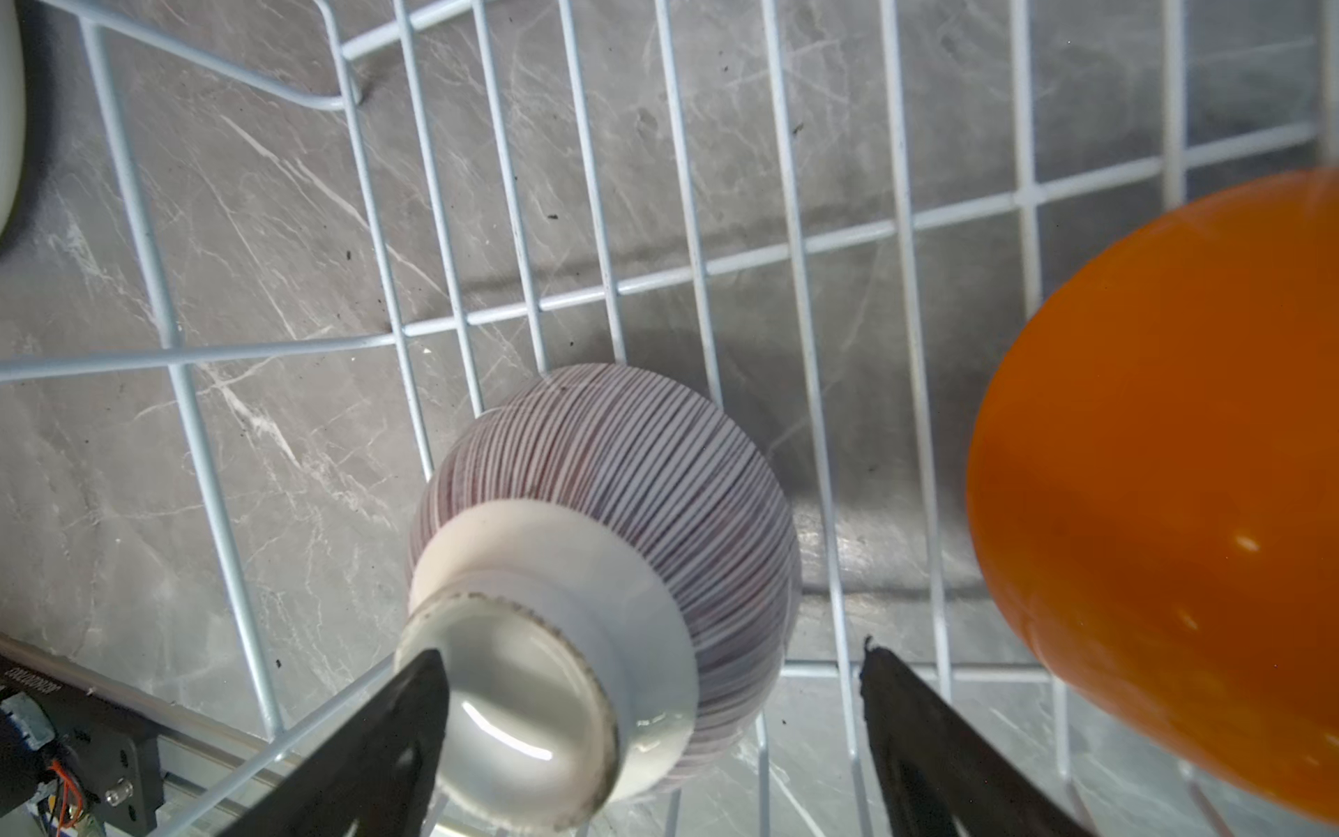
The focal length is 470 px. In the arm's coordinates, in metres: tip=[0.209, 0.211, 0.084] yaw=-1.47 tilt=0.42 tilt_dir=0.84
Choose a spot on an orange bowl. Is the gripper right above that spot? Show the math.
Orange bowl: at (1174, 492)
Where the gripper would land: (648, 673)
Error right in the picture ≈ 0.084 m
Error up in the picture ≈ 0.041 m
Picture right, in the arm's axes = (cos(yaw), sin(yaw)) = (cos(-1.47), sin(-1.47)) = (0.101, -0.995)
Picture up, in the arm's axes = (-sin(yaw), cos(yaw)) = (0.995, 0.101)
Move = error right * picture right + error up * picture up = 0.084 * (0.101, -0.995) + 0.041 * (0.995, 0.101) = (0.049, -0.079) m
Target = tip + move = (0.209, 0.211) + (0.049, -0.079) = (0.258, 0.132) m
Length of the move = sqrt(0.049^2 + (-0.079)^2) = 0.093 m
Lined up (within 0.02 m)? 0.093 >= 0.02, so no
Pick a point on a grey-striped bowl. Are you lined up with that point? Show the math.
Grey-striped bowl: at (623, 448)
Where the gripper would land: (648, 673)
Error right in the picture ≈ -0.011 m
Error up in the picture ≈ 0.039 m
Picture right, in the arm's axes = (cos(yaw), sin(yaw)) = (cos(-1.47), sin(-1.47)) = (0.101, -0.995)
Picture up, in the arm's axes = (-sin(yaw), cos(yaw)) = (0.995, 0.101)
Move = error right * picture right + error up * picture up = -0.011 * (0.101, -0.995) + 0.039 * (0.995, 0.101) = (0.038, 0.015) m
Target = tip + move = (0.209, 0.211) + (0.038, 0.015) = (0.247, 0.226) m
Length of the move = sqrt(0.038^2 + 0.015^2) = 0.041 m
Lined up (within 0.02 m)? 0.041 >= 0.02, so no
